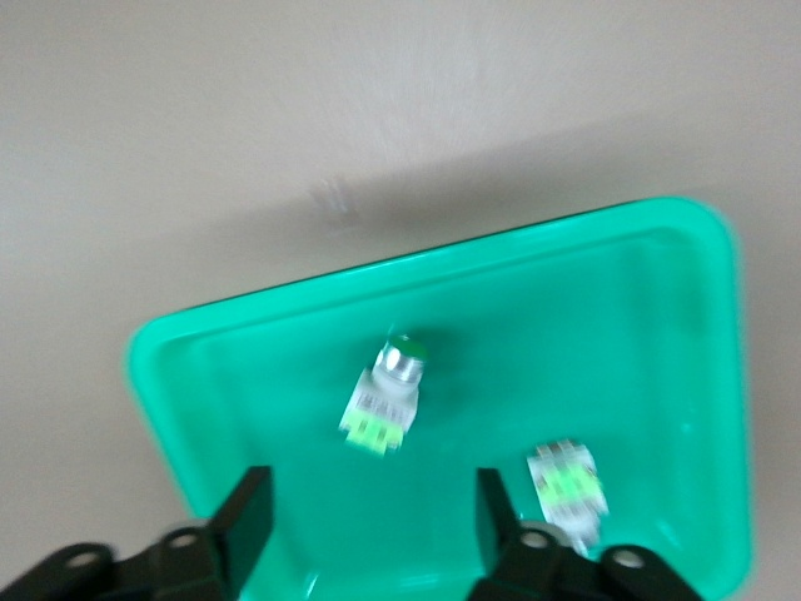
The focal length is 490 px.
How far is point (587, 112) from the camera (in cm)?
25.1
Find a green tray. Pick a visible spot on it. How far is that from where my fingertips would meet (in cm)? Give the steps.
Where the fingertips would meet: pixel (373, 489), depth ≈ 16.4 cm
Green tray: pixel (588, 326), depth ≈ 28.5 cm
Ahead = object depth − fingertip depth = 28.5 − 16.4 = 12.1 cm
Right of the fingertips ≈ 11.9 cm
Down from the fingertips ≈ -5.0 cm
Total distance = √(ahead² + right² + down²) = √(12.1² + 11.9² + (-5.0)²) = 17.7 cm
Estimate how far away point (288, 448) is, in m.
0.33
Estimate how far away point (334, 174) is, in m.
0.27
